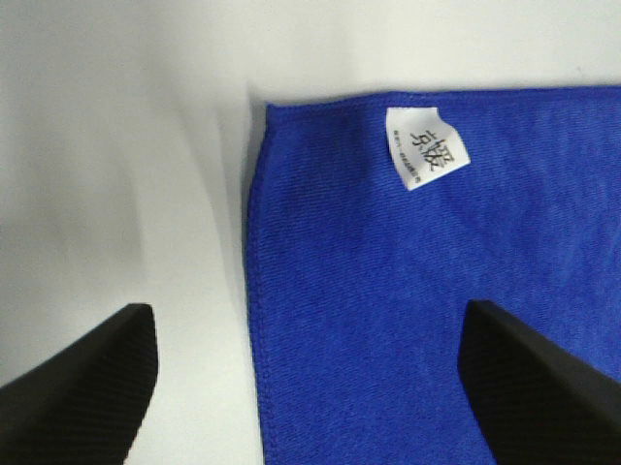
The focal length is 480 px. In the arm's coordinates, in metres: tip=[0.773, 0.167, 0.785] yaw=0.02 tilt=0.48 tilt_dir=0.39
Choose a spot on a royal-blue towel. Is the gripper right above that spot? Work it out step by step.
Royal-blue towel: at (365, 266)
Going straight down, the gripper lands at: (239, 274)
Error right in the image: about 0.052 m
Error up in the image: about -0.003 m
Image right, in the arm's axes = (cos(yaw), sin(yaw)) = (cos(0.02), sin(0.02)) = (1.000, 0.020)
Image up, in the arm's axes = (-sin(yaw), cos(yaw)) = (-0.020, 1.000)
Move = error right * image right + error up * image up = 0.052 * (1.000, 0.020) + (-0.003) * (-0.020, 1.000) = (0.052, -0.002) m
New position = tip + move = (0.773, 0.167) + (0.052, -0.002) = (0.825, 0.165) m
Length of the move = sqrt(0.052^2 + (-0.002)^2) = 0.052 m
Lined up (within 0.02 m)? 0.052 >= 0.02, so no
